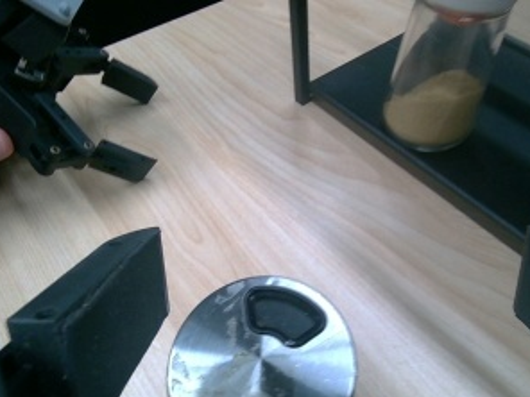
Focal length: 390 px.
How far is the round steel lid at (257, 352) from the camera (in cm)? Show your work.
Real size: about 5.0 cm
Edge pixels: (170, 352), (355, 352)
Size in pixels = 355 - 170 = 185 px
Distance from the camera = focal length * real size / size in pixels = 390 * 5.0 / 185 = 10.5 cm
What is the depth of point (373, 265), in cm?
23.4
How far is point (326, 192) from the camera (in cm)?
26.9
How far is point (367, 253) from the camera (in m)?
0.240
